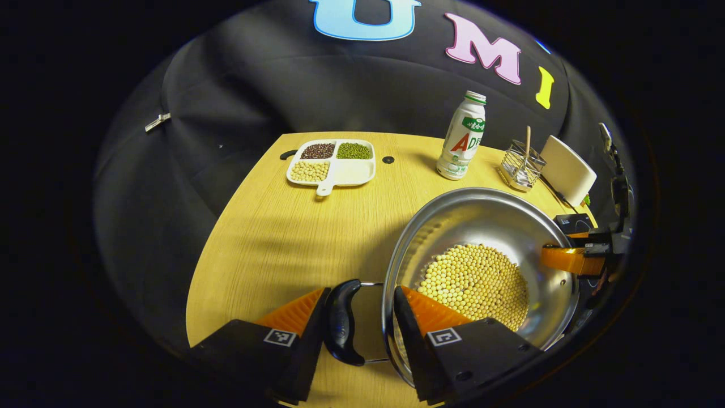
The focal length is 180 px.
Operator: Let me know the depth of the spot at x=414, y=339. In centimeters, please.
Robot: 6.7 cm
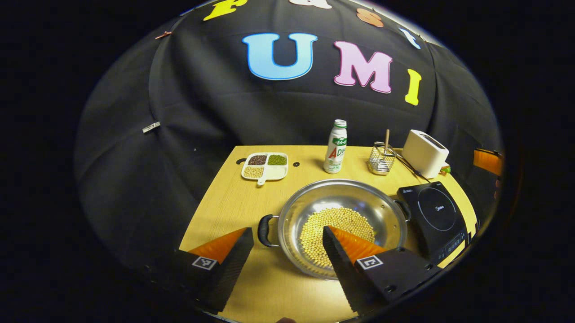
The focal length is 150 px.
Operator: Let me know the depth of the spot at x=336, y=185. In centimeters, please.
Robot: 33.6 cm
